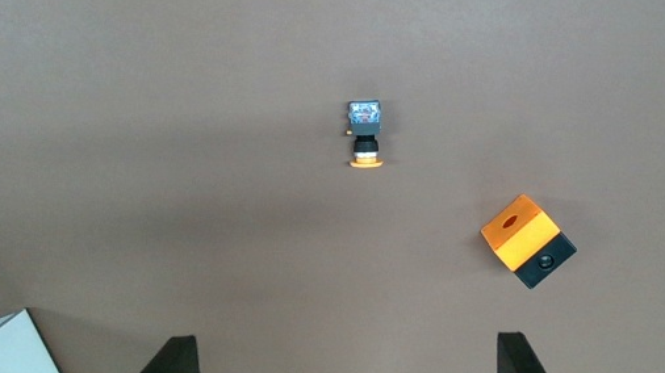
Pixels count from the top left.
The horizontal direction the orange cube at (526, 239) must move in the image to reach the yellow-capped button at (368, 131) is left.
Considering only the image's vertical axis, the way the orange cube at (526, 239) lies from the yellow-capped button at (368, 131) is down.
